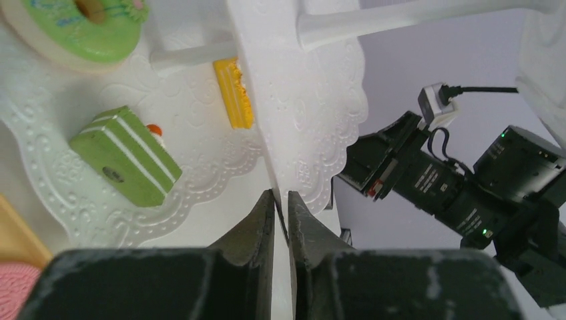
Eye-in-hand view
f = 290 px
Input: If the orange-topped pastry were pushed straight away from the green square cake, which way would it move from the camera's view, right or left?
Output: right
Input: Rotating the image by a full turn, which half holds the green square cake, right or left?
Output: left
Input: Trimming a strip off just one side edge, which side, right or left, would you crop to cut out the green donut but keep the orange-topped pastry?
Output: left
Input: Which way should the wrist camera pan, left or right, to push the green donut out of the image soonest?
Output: right
